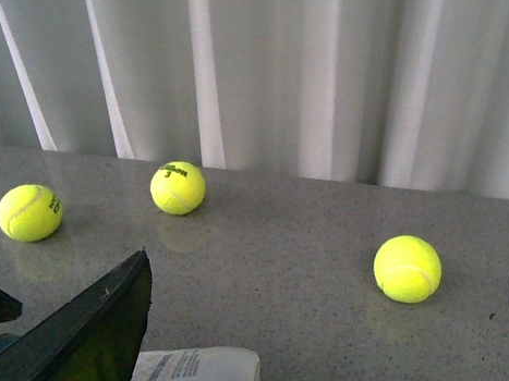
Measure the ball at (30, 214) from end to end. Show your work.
Physical size ≈ 6.8 cm
Opposite edges: (8, 191), (50, 234)
Size in pixels = √((50 - 8)² + (234 - 191)²) = 60 px
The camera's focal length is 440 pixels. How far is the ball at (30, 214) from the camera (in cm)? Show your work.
Depth = focal length · physical size / size in pixels = 440 · 6.8 / 60 = 49.9 cm
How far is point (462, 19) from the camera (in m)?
0.515
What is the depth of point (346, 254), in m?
0.519
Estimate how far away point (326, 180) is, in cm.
66.5
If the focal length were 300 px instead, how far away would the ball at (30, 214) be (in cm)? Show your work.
Depth = focal length · physical size / size in pixels = 300 · 6.8 / 60 = 34.0 cm
